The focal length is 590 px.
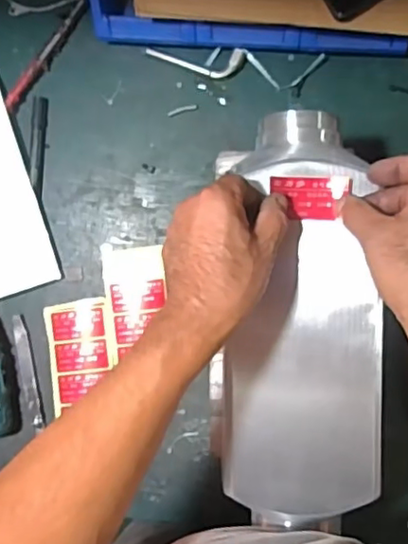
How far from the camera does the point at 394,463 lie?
2.255ft

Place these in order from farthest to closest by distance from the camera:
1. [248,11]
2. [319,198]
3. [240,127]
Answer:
[240,127]
[248,11]
[319,198]

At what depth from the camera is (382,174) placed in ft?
1.499

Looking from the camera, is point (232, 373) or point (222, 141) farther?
point (222, 141)

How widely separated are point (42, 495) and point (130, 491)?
5.9cm

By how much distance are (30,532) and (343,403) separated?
10.45 inches

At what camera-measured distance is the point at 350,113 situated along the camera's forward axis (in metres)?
0.682

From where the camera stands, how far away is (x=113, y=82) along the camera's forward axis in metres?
0.699

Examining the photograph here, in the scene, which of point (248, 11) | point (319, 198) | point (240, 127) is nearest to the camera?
point (319, 198)

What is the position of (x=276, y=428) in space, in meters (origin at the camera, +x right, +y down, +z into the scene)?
(0.060, 0.130, 0.483)

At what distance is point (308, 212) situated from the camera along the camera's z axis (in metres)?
0.482

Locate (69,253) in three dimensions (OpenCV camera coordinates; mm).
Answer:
(-161, -22, 708)

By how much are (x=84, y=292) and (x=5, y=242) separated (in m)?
0.110

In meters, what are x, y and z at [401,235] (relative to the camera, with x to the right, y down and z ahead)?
(0.135, -0.025, 0.403)

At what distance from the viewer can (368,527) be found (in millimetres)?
675

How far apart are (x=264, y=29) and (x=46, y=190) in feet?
1.010

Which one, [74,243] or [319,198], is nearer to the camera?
[319,198]

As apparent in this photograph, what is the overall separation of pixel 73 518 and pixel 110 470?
3.4cm

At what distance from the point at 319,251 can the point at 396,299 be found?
0.101 m

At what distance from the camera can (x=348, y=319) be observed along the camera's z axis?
48.1 centimetres

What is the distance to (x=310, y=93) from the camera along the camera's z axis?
682 millimetres

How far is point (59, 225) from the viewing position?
710 millimetres

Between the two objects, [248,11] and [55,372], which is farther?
[55,372]
